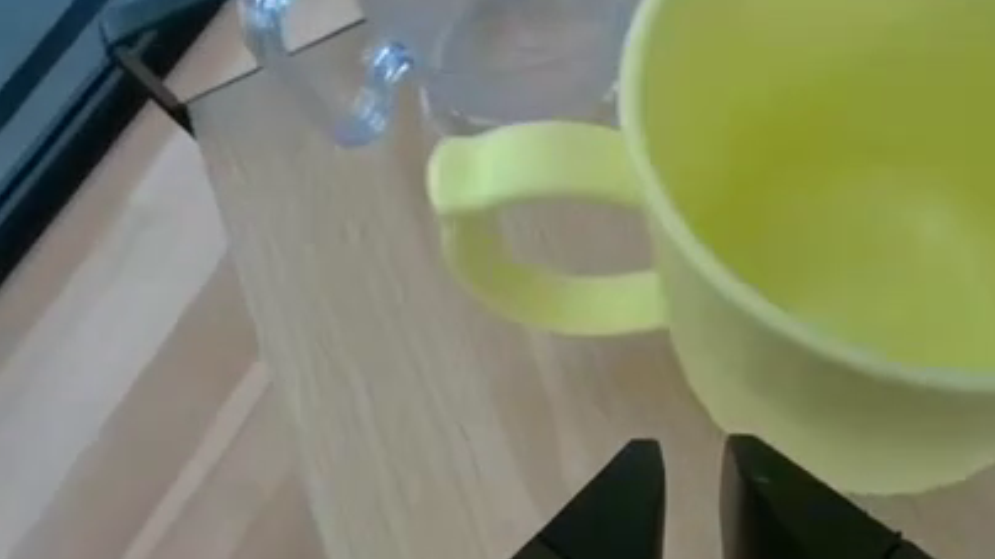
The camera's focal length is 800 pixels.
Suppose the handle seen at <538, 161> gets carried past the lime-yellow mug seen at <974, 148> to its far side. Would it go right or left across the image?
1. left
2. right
2.
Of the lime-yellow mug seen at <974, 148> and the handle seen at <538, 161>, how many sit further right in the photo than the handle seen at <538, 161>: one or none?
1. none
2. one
2.
